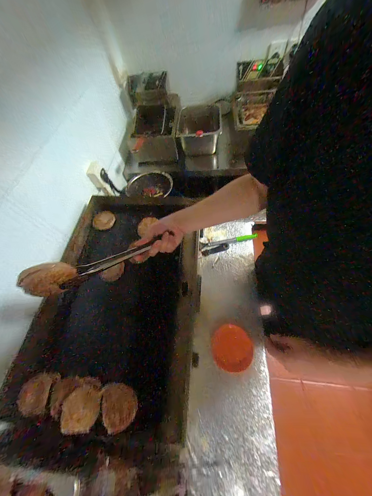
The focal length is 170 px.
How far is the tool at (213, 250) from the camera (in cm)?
81.1
